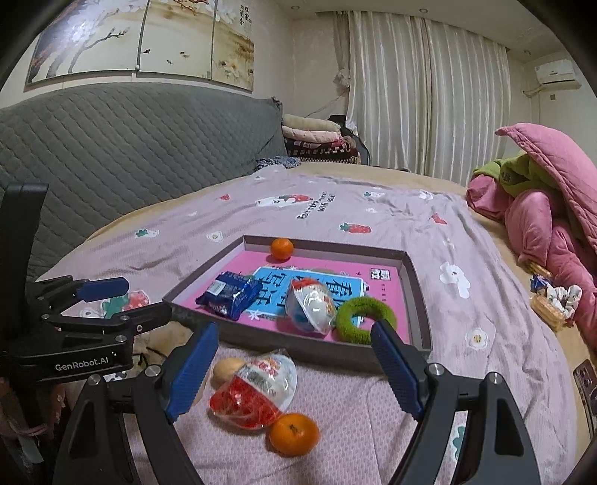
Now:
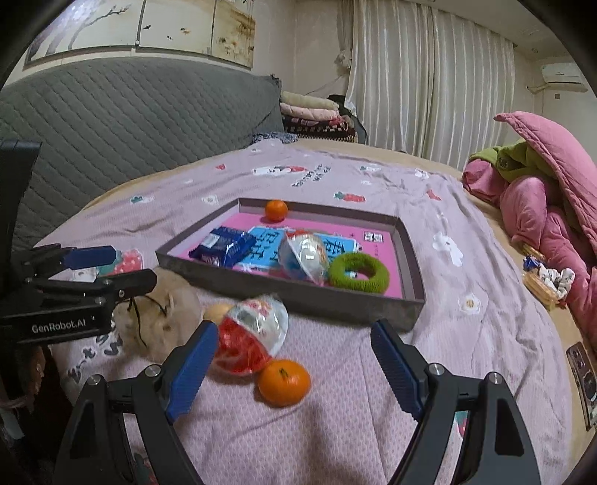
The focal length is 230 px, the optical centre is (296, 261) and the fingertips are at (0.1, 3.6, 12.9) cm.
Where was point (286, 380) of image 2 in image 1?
[295, 435]
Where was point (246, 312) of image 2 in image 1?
[255, 372]
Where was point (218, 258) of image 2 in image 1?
[225, 306]
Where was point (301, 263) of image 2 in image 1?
[308, 317]
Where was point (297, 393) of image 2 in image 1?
[306, 445]
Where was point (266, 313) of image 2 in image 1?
[276, 373]
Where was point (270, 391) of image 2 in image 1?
[280, 442]
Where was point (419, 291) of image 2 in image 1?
[426, 337]
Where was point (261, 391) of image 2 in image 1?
[272, 442]
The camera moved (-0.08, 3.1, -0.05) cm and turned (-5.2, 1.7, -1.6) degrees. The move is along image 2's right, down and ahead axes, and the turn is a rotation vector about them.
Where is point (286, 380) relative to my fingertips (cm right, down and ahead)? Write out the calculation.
Same point in image 1: (295, 435)
Lens distortion: too large to triangulate
Estimated depth ≈ 14.1 cm
Right of the camera ≈ -0.7 cm
Down from the camera ≈ 8.1 cm
From the fingertips = (right, down, depth) - fingertips = (-0.7, 8.1, 14.1) - (0.1, 3.6, 12.9) = (-0.8, 4.5, 1.2) cm
If I closed now, would that point be between the fingertips? no
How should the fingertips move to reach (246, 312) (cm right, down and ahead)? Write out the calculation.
Same point in image 1: (255, 372)
Lens distortion: too large to triangulate
Estimated depth ≈ 16.3 cm
Right of the camera ≈ -3.7 cm
Down from the camera ≈ 3.7 cm
From the fingertips = (right, down, depth) - fingertips = (-3.7, 3.7, 16.3) - (0.1, 3.6, 12.9) = (-3.8, 0.1, 3.4) cm
If I closed now, would that point be between the fingertips? no
